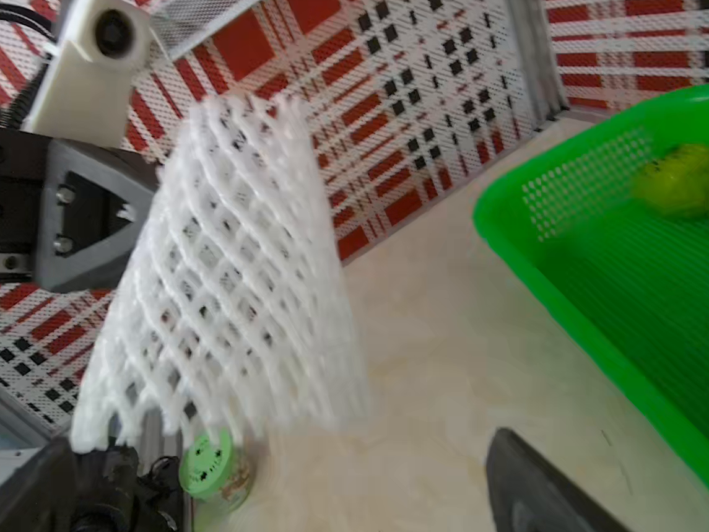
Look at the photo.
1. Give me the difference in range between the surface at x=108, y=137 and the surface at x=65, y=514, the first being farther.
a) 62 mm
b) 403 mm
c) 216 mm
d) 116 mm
d
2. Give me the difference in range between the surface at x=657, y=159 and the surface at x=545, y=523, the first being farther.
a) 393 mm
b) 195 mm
a
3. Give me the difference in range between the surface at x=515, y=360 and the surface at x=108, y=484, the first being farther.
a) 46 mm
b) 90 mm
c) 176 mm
b
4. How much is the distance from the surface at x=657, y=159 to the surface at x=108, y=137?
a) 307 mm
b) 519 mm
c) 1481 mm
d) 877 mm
b
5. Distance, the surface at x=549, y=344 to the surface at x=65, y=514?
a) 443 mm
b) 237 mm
a
